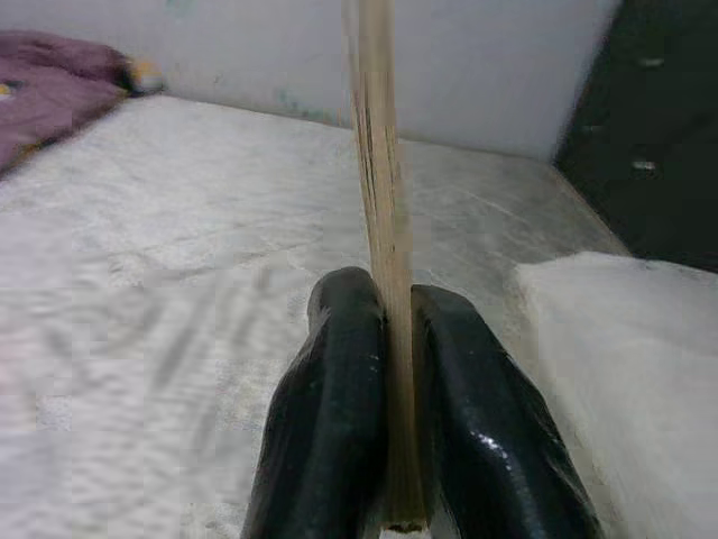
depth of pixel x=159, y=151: 1009 millimetres
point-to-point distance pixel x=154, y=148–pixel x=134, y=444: 757 millimetres
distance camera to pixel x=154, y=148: 1015 millimetres
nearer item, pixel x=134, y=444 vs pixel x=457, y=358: Pixel x=457, y=358
